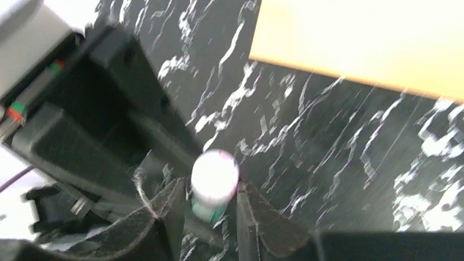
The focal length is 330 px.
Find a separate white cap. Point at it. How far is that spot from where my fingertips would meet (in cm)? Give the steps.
Where the fingertips would meet: pixel (209, 185), depth ~ 14.9 cm
Separate white cap: pixel (215, 168), depth ~ 13.8 cm
Ahead = object depth - fingertip depth = 13.8 - 14.9 = -1.1 cm
Right of the fingertips ~ 0.3 cm
Down from the fingertips ~ -0.9 cm
Total distance = sqrt(ahead**2 + right**2 + down**2) = sqrt((-1.1)**2 + 0.3**2 + (-0.9)**2) = 1.5 cm
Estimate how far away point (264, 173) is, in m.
0.34
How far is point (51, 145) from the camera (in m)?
0.13
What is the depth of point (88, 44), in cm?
14.5
